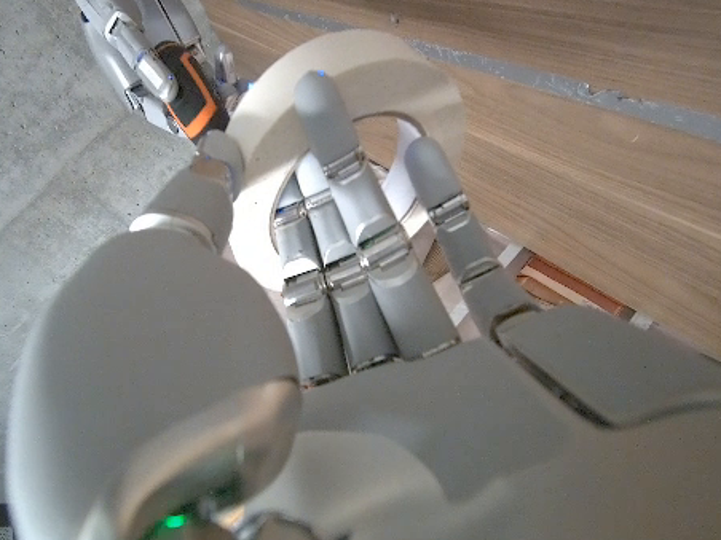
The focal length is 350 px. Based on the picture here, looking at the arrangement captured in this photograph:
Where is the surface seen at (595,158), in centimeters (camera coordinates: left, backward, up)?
(-23.5, -41.4, 10.5)

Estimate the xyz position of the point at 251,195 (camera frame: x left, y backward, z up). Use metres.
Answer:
(0.042, -0.129, 0.026)

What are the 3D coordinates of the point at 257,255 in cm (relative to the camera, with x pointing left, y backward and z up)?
(4.3, -14.2, 0.5)

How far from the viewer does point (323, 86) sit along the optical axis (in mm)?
115

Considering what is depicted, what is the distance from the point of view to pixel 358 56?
12.5 centimetres

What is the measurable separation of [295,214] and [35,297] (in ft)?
3.672

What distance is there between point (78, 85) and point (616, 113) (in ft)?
3.143

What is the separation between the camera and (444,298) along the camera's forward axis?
1.914 ft

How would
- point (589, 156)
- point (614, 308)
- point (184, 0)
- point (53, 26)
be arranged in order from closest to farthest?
1. point (589, 156)
2. point (614, 308)
3. point (53, 26)
4. point (184, 0)

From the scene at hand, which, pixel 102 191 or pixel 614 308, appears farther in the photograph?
pixel 102 191

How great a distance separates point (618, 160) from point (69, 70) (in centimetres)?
97.5

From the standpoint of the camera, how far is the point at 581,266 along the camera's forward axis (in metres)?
0.543

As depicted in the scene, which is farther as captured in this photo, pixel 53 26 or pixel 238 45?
pixel 238 45

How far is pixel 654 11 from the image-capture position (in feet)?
0.980

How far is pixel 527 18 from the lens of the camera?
35.7cm

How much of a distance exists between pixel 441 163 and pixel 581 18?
287mm

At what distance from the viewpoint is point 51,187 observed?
0.753 meters

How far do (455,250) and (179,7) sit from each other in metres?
0.329

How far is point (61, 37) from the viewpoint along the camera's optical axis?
2.126ft

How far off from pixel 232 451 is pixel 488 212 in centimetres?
60.9

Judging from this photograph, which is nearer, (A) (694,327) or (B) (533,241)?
(A) (694,327)

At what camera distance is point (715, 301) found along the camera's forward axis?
1.450 feet

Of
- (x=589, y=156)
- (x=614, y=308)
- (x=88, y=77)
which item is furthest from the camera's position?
(x=88, y=77)
